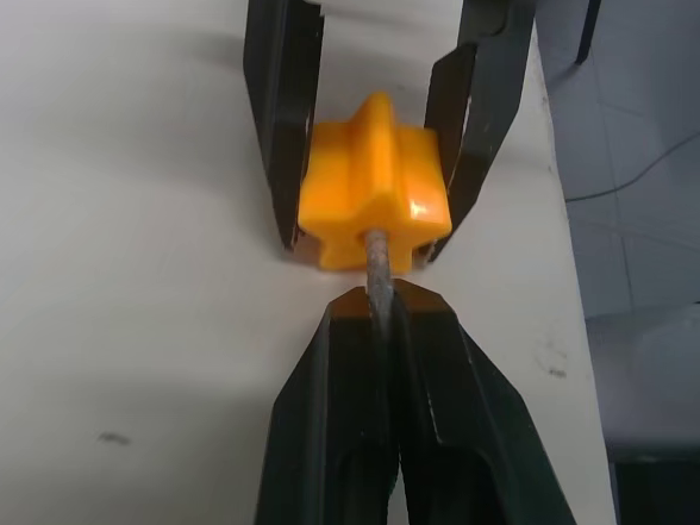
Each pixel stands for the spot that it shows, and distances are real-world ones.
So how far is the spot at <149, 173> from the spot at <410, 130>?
around 70 mm
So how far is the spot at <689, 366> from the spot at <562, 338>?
around 205 mm
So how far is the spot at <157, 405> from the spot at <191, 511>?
around 22 mm
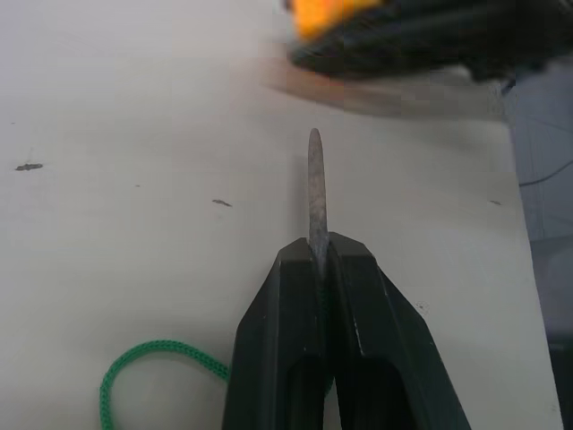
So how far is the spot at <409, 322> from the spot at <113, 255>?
around 81 mm
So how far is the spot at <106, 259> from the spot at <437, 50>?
around 121 mm
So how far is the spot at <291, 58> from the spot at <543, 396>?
around 148 mm
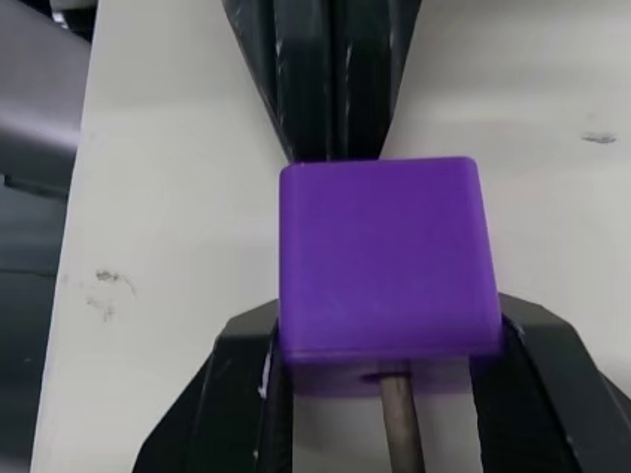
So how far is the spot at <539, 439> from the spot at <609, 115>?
around 77 mm
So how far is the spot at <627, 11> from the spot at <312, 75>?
around 81 mm
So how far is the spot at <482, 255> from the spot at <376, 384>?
around 25 mm
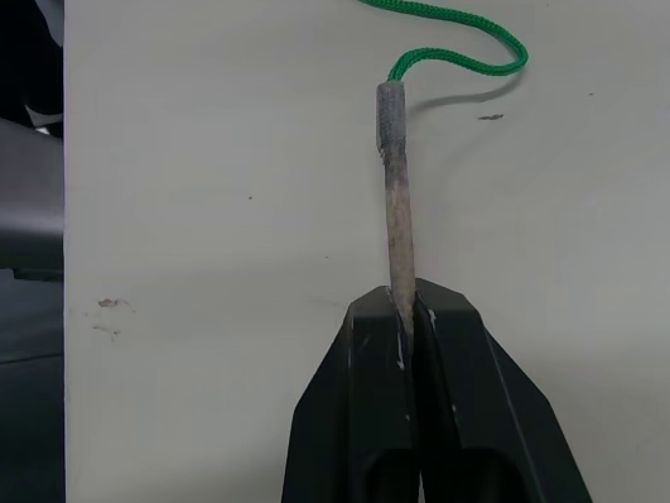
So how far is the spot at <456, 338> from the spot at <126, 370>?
around 65 mm
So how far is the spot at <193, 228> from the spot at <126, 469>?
around 50 mm
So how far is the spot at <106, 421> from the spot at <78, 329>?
around 20 mm
